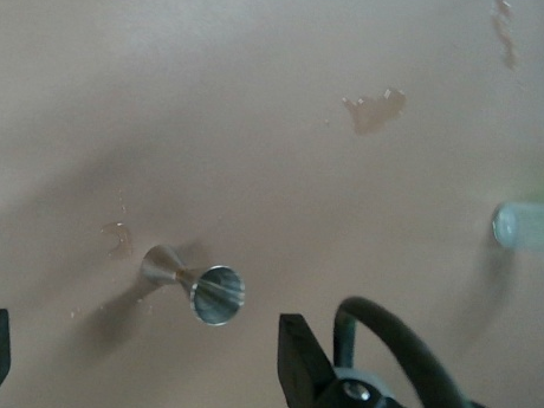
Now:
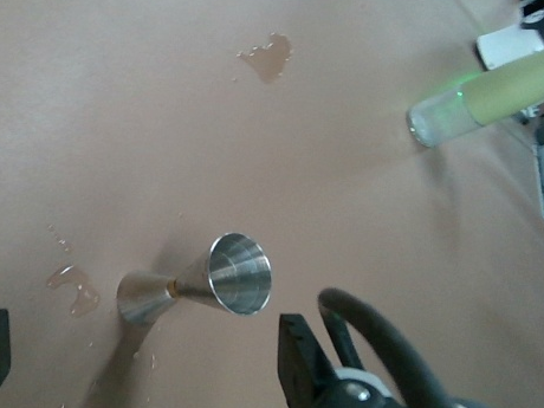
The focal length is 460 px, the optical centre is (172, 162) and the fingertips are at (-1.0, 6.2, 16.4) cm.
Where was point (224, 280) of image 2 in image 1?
[209, 292]
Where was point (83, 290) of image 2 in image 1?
[123, 243]
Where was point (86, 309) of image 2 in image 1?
[120, 256]
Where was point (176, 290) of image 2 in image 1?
[180, 278]
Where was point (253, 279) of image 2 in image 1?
[227, 304]
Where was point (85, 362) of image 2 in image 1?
[104, 290]
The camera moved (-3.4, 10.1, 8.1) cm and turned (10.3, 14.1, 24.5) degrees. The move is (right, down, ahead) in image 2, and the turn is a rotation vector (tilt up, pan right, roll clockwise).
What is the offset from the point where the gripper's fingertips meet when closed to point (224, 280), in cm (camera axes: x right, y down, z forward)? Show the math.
In image 1: (209, 292)
Lens distortion: small
Corrected for the turn = (209, 292) rotated by (-10.3, -14.1, -24.5) degrees = (170, 379)
Disparity in y = 379 - 280 = 99 px
Pixels from centre = 379 - 162 = 217 px
Depth = (focal length · move down - pixels from centre · move ahead) / disparity = (460 · 10.1 - 217 · 8.1) / 99 = (4646 - 1757.7) / 99 = 2888.3 / 99 = 29.2 cm
Right of the camera = (x - centre x) · depth / focal length = (224 - 172) · 29.2 / 460 = 3.3 cm
Down from the camera = (y - centre y) · depth / focal length = (280 - 162) · 29.2 / 460 = 7.5 cm
From the fingertips = (right, down, depth) - fingertips = (3.3, 7.5, 29.2) - (-1.0, 6.2, 16.4) = (4.3, 1.3, 12.8) cm
Between the fingers? no
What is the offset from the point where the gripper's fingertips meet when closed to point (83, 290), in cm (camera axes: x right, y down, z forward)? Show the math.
In image 1: (123, 243)
Lens distortion: small
Corrected for the turn = (123, 243) rotated by (-10.3, -14.1, -24.5) degrees = (62, 377)
Disparity in y = 377 - 290 = 87 px
Pixels from centre = 377 - 162 = 215 px
Depth = (focal length · move down - pixels from centre · move ahead) / disparity = (460 · 10.1 - 215 · 8.1) / 87 = (4646 - 1741.5) / 87 = 2904.5 / 87 = 33.4 cm
Right of the camera = (x - centre x) · depth / focal length = (83 - 172) · 33.4 / 460 = -6.5 cm
Down from the camera = (y - centre y) · depth / focal length = (290 - 162) · 33.4 / 460 = 9.3 cm
From the fingertips = (right, down, depth) - fingertips = (-6.5, 9.3, 33.4) - (-1.0, 6.2, 16.4) = (-5.5, 3.1, 17.0) cm
Between the fingers? no
